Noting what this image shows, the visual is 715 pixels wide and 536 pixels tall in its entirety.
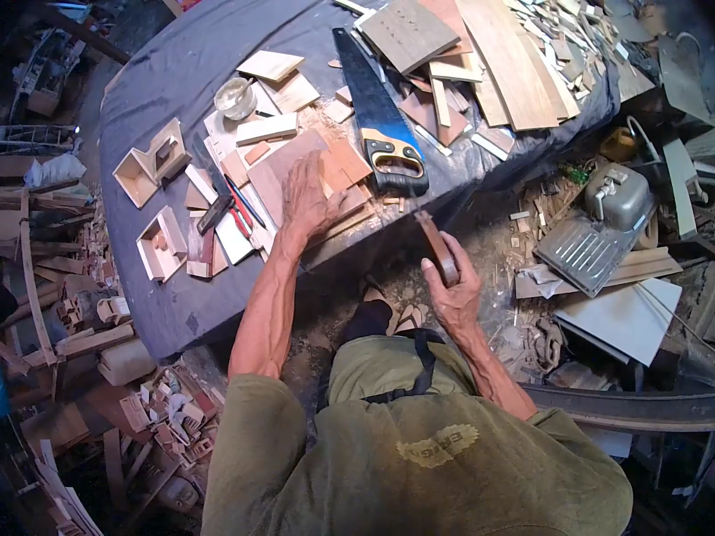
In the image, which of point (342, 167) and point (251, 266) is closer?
point (342, 167)

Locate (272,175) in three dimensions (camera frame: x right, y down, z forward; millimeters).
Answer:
(-162, -177, 488)

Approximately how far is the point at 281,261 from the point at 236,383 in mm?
174

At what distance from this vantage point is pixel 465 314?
1.150 feet

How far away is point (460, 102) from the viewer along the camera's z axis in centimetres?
47.6

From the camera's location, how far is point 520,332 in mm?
1244

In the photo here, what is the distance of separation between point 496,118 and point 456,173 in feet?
0.556

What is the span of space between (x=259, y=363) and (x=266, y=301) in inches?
3.19

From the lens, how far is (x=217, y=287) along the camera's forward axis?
54.4 cm

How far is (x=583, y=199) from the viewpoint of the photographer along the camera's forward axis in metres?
1.127

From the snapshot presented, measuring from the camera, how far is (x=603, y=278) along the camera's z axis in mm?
828

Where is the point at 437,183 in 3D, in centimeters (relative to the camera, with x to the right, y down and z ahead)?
(15.8, -16.5, 50.6)

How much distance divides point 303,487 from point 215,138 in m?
0.655

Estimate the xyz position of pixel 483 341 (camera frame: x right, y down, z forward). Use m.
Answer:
(0.183, 0.107, 0.361)

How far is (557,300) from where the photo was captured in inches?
44.65

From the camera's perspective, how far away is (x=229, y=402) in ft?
0.812

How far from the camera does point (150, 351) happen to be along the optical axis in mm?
594

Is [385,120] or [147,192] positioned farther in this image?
[147,192]

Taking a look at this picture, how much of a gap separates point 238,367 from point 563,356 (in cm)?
179.9

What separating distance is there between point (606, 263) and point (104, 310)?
2.981 metres
